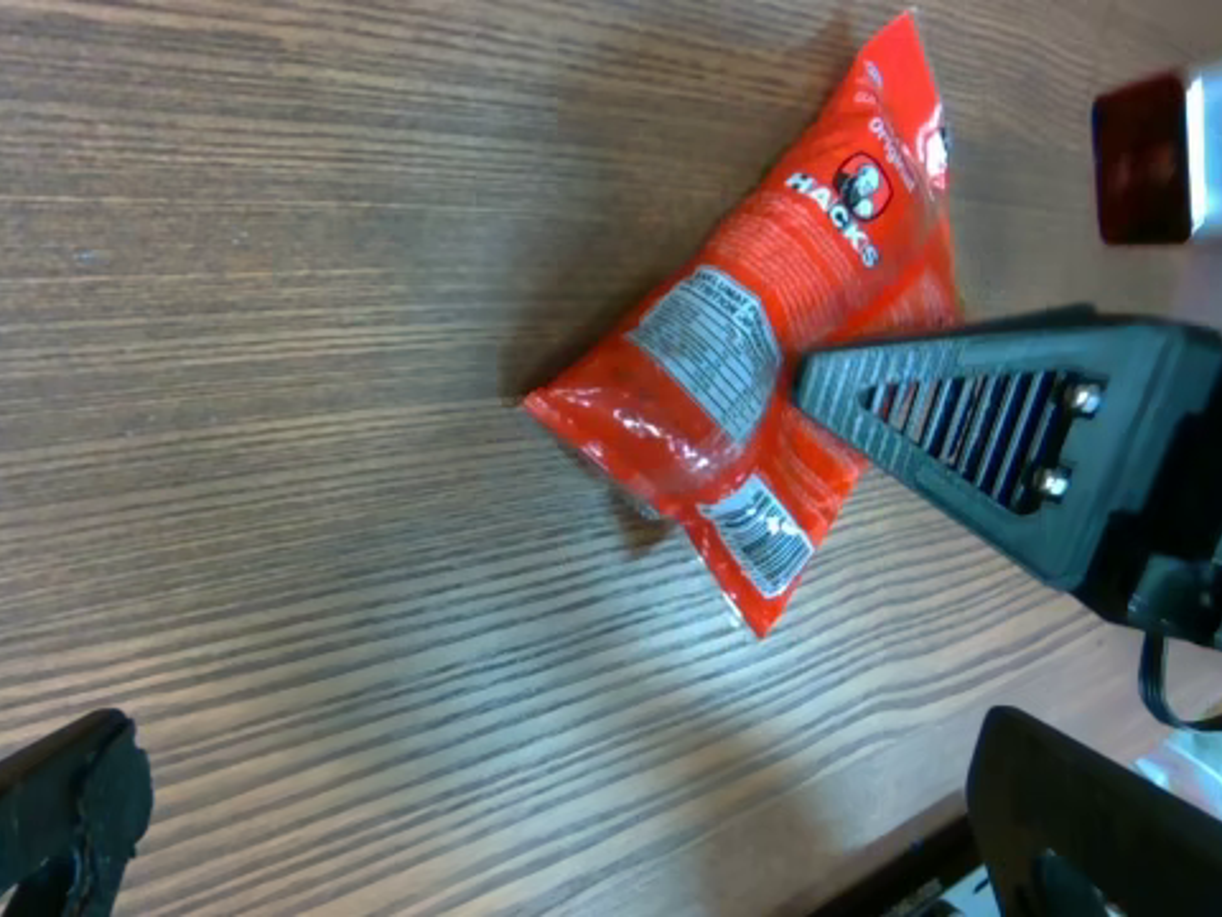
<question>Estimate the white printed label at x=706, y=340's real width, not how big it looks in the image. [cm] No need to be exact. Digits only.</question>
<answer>4</answer>
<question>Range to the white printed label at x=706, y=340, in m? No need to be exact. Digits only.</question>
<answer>0.22</answer>
